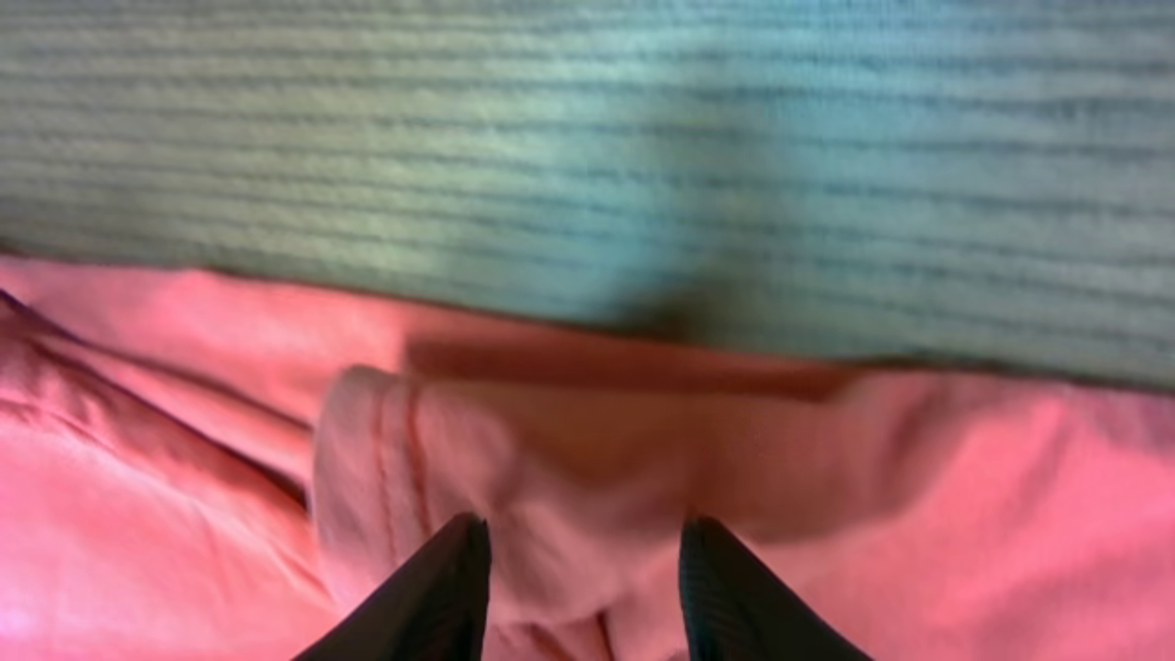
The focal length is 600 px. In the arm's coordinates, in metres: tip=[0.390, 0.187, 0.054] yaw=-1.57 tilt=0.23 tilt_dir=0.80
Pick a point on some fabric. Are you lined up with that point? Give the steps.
Fabric: pixel (850, 177)
Where the gripper would land: (620, 409)
Offset right in the image ≈ 0.049 m
Offset up in the image ≈ 0.056 m
Image right, in the arm's axes = (cos(yaw), sin(yaw)) = (cos(-1.57), sin(-1.57)) = (0.001, -1.000)
Image up, in the arm's axes = (-sin(yaw), cos(yaw)) = (1.000, 0.001)
Move = offset right × image right + offset up × image up = 0.049 × (0.001, -1.000) + 0.056 × (1.000, 0.001) = (0.056, -0.049) m
New position = tip + move = (0.390, 0.187) + (0.056, -0.049) = (0.446, 0.138) m
Length of the move = √(0.056² + (-0.049)²) = 0.074 m
Lined up (within 0.02 m)? 0.074 ≥ 0.02, so no
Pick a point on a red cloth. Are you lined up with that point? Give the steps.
Red cloth: pixel (948, 498)
Where the gripper would land: (620, 409)
Offset right in the image ≈ 0.077 m
Offset up in the image ≈ -0.015 m
Image right, in the arm's axes = (cos(yaw), sin(yaw)) = (cos(-1.57), sin(-1.57)) = (0.001, -1.000)
Image up, in the arm's axes = (-sin(yaw), cos(yaw)) = (1.000, 0.001)
Move = offset right × image right + offset up × image up = 0.077 × (0.001, -1.000) + (-0.015) × (1.000, 0.001) = (-0.015, -0.077) m
New position = tip + move = (0.390, 0.187) + (-0.015, -0.077) = (0.375, 0.110) m
Length of the move = √((-0.015)² + (-0.077)²) = 0.078 m
Lined up (within 0.02 m)? 0.078 ≥ 0.02, so no
